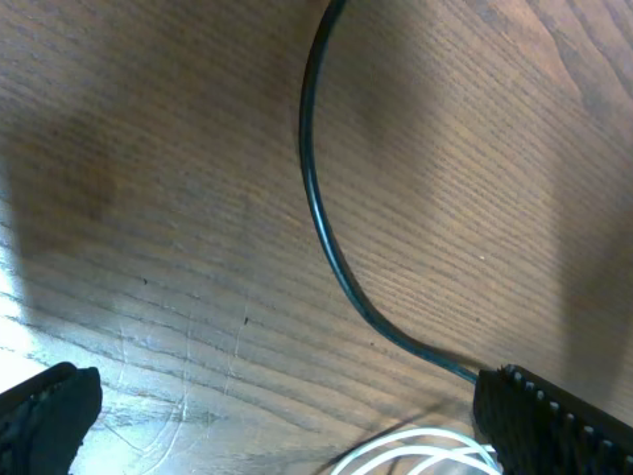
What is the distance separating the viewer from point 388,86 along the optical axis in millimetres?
160

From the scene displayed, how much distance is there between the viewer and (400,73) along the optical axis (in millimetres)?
160

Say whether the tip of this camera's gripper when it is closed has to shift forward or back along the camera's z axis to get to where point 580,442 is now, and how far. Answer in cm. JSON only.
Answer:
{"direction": "back", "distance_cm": 2.5}

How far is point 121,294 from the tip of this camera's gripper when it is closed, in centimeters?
7.1

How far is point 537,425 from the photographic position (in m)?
0.081

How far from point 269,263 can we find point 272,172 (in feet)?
0.107

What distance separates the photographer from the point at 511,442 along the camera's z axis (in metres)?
0.089

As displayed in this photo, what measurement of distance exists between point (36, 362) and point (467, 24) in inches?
7.65

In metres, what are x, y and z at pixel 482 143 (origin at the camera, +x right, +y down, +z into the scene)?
(0.069, -0.040, 0.184)

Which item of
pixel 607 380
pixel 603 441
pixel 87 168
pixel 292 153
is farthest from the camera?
pixel 607 380

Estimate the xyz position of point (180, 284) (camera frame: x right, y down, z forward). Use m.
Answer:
(-0.046, 0.016, 0.143)

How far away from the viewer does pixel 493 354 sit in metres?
0.216

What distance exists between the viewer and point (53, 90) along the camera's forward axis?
0.116m

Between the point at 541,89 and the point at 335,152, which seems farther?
the point at 541,89

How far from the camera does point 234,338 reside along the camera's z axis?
15.5 cm

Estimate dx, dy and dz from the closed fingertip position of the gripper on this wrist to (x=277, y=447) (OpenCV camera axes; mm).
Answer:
(-9, 52, 79)

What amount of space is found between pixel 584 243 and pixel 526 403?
0.173m

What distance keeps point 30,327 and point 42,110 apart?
66 mm

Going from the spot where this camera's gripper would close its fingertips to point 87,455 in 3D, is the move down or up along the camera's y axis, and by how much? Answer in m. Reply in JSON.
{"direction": "down", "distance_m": 0.042}

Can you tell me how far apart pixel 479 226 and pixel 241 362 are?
117 mm

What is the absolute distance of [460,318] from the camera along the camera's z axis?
20.1cm

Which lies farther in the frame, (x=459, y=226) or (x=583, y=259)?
(x=583, y=259)

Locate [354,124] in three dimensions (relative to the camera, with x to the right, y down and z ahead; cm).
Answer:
(1.3, -4.1, 15.7)

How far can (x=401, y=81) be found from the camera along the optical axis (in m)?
0.161

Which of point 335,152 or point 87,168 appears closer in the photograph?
point 87,168

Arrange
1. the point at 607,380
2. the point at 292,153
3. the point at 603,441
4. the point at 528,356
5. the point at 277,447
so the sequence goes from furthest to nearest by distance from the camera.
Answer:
the point at 607,380 → the point at 528,356 → the point at 277,447 → the point at 292,153 → the point at 603,441

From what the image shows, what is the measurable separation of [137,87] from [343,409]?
0.148 m
